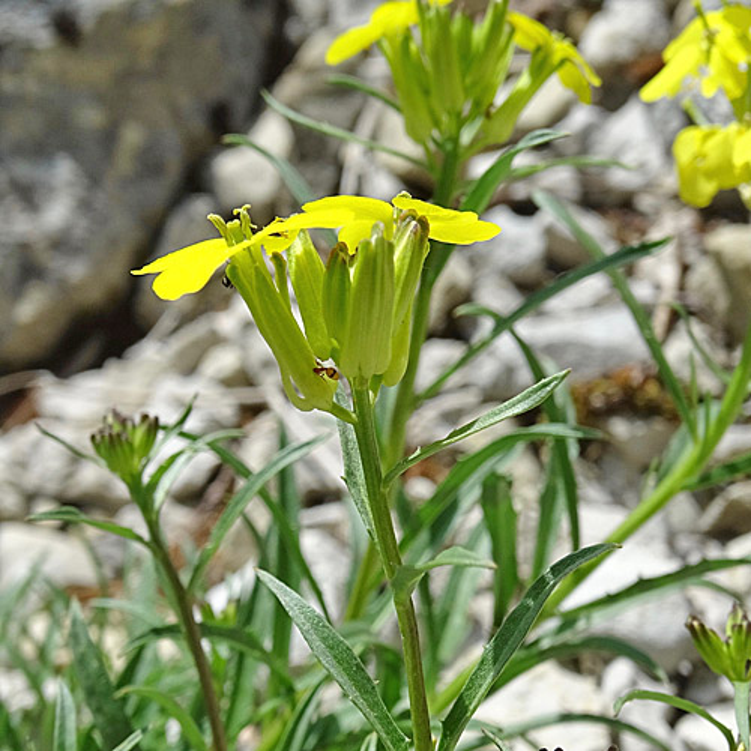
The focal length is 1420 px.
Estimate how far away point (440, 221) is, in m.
0.129
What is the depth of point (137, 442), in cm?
16.8
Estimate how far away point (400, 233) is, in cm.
13.0
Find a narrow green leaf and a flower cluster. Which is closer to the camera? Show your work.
Narrow green leaf: at (628, 299), depth ≈ 20.2 cm
Flower cluster: at (331, 290), depth ≈ 12.7 cm
Comparison: 12.7 < 20.2
Answer: flower cluster
